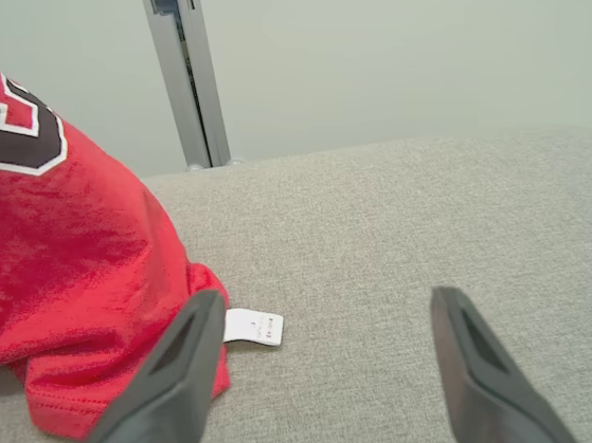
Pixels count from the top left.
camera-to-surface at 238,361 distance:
0.263 m
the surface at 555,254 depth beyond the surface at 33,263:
0.065 m
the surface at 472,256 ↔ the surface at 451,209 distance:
0.062 m
